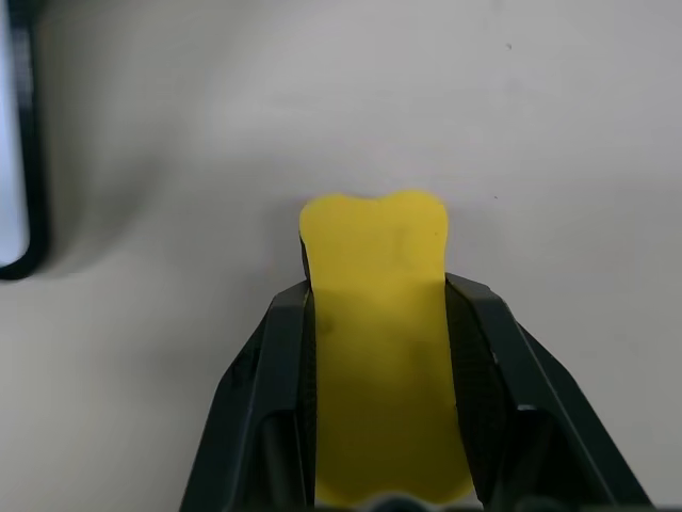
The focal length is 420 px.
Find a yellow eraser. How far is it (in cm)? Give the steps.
Location: (375, 310)
Endpoints: (376, 198), (394, 492)
Apparent size = sqrt((394 - 376)**2 + (492 - 198)**2) = 295 px
Real size ~ 6.1 cm
Distance = focal length * real size / apparent size = 420 * 6.1 / 295 = 8.7 cm
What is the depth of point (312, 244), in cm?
9.4
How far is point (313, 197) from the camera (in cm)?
11.8
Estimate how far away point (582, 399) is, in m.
0.06
